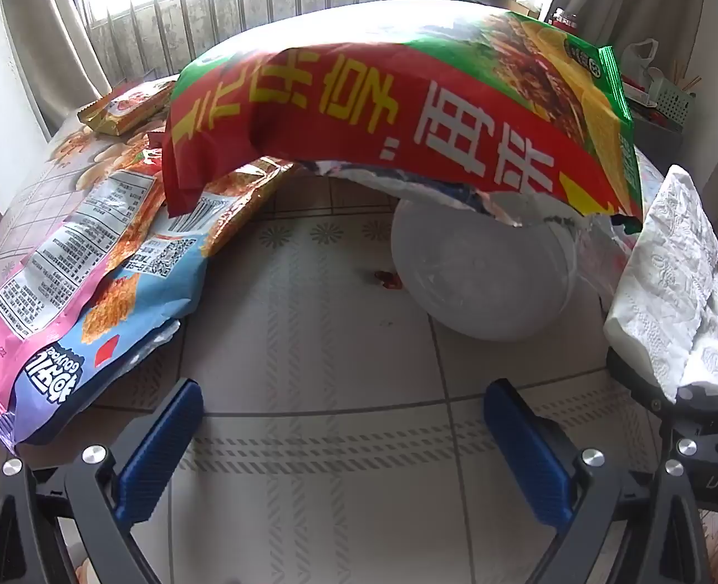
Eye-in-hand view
Quick one: depth of point (100,414)? Roughly is fine.
10 cm
Range to point (155,417)? Roughly is fine.
8 cm
Find the real distance, not the image one, between point (381,378) and point (155,417). Roughly is fine.
8 cm
